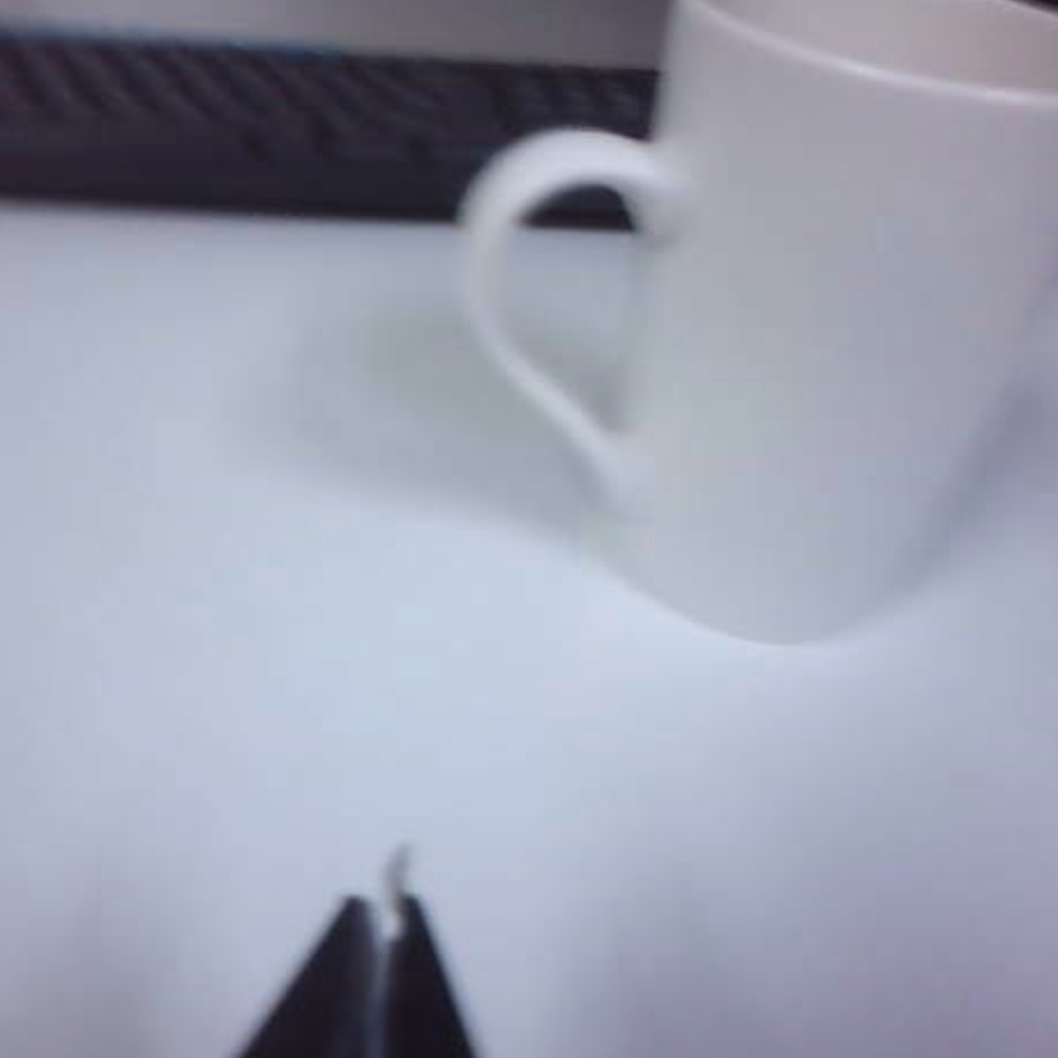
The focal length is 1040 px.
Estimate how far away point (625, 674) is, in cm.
22.3
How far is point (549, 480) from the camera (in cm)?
27.3
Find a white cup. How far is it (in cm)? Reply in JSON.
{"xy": [872, 176], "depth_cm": 16.5}
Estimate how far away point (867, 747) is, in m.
0.214
